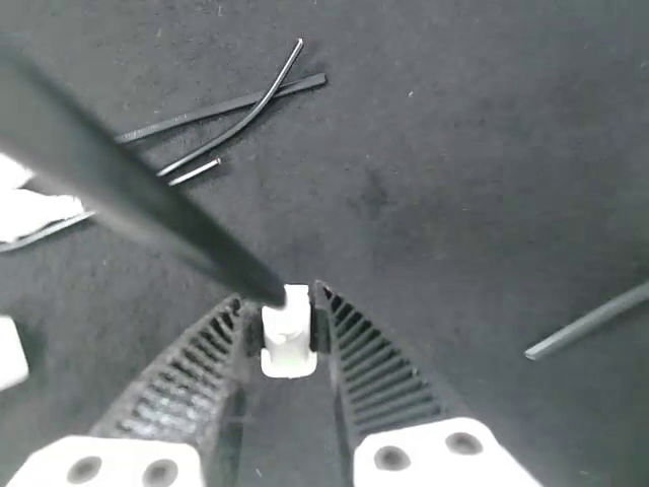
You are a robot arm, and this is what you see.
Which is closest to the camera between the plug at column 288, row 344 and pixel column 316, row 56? The plug at column 288, row 344.
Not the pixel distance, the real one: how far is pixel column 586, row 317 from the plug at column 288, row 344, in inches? 5.1in.
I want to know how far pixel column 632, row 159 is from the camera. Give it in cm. 18.9cm.
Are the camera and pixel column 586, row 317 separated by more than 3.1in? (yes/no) Yes.
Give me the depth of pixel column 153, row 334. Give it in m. 0.205m.
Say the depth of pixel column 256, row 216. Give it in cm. 20.7cm.
